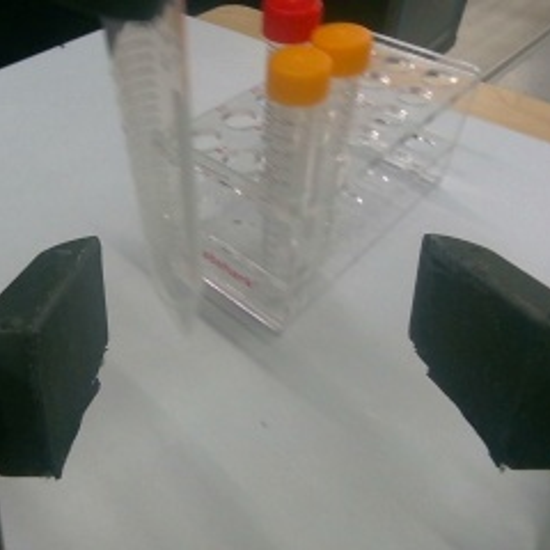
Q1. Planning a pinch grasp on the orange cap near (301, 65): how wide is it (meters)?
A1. 0.018m.

